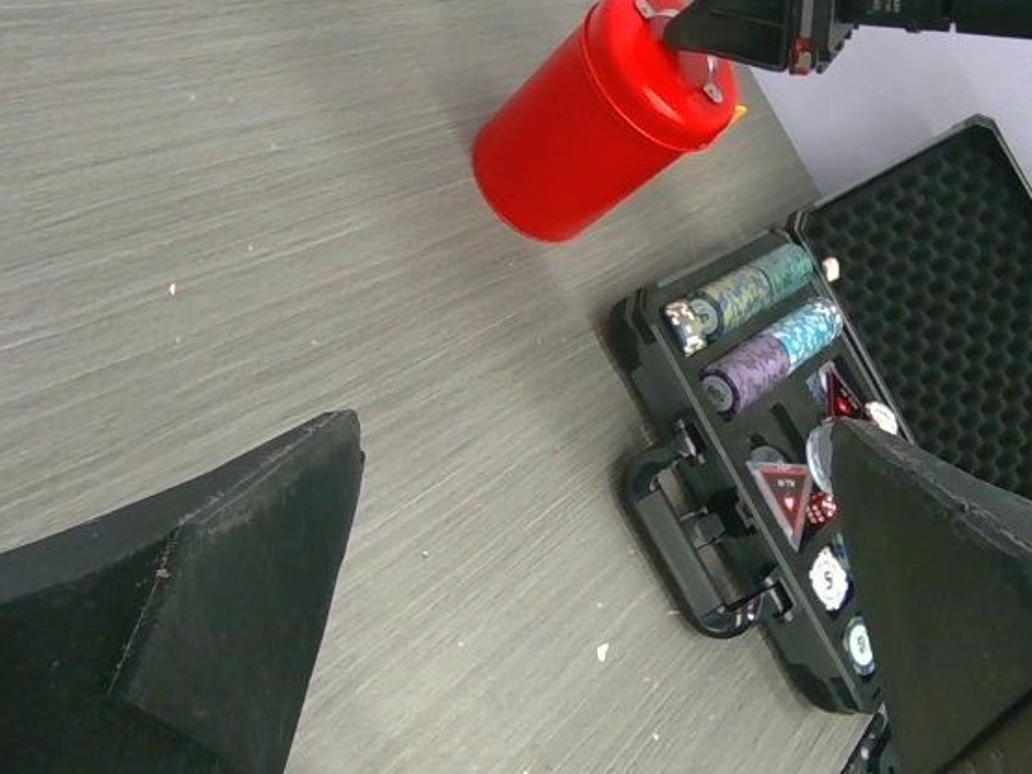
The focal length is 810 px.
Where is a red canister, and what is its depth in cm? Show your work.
Pixel: (626, 104)
Endpoints: (548, 58), (646, 181)
Span in the image = sqrt((646 - 548)^2 + (181 - 58)^2) = 157 px
True span ≈ 9.8 cm
Distance = focal length * true span / span in the image = 810 * 9.8 / 157 = 50.6 cm
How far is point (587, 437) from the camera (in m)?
0.544
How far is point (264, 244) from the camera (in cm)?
45.0
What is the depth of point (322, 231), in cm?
47.5
